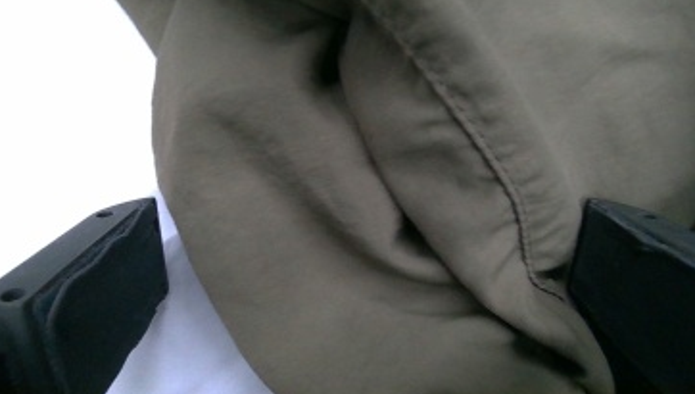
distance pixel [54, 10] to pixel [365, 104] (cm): 11
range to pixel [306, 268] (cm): 10
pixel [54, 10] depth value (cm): 13
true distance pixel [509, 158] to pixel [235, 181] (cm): 6
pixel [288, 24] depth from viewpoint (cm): 9
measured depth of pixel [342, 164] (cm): 9
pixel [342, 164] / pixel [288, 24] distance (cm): 3
